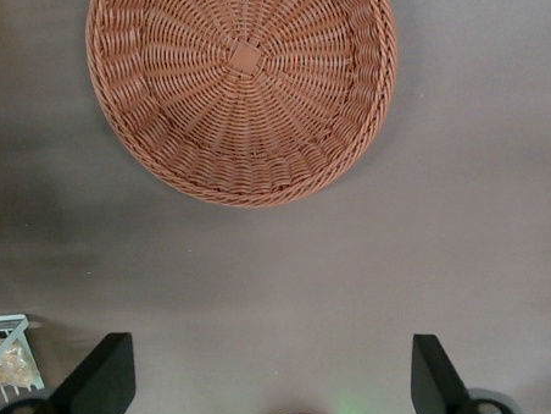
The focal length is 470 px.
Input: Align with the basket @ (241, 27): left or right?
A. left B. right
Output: A.
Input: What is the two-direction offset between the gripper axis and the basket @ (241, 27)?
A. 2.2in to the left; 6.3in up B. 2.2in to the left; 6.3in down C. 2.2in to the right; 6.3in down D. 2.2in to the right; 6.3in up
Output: A.
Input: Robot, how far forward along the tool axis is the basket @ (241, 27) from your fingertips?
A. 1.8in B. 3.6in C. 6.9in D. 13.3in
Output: D.
